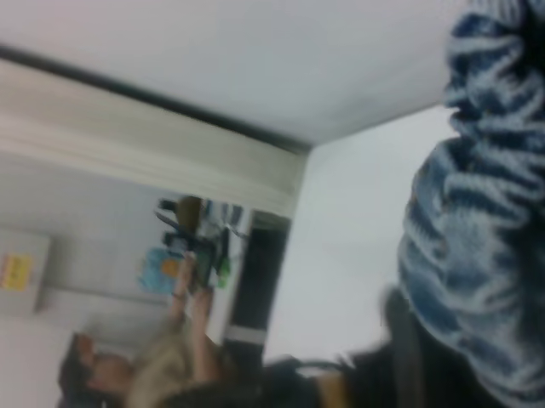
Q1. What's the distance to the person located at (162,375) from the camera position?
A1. 82.3 in

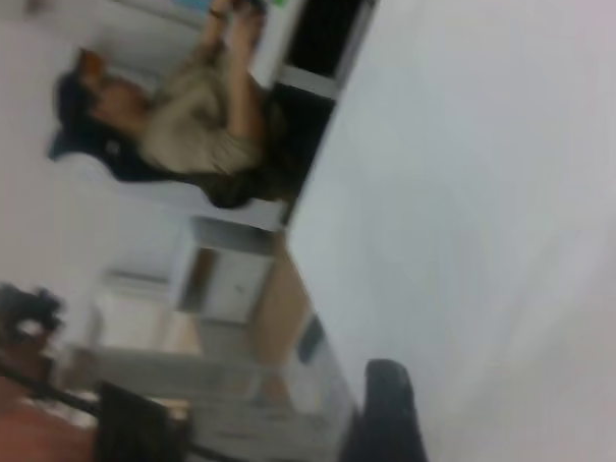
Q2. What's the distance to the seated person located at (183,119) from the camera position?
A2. 74.0 in

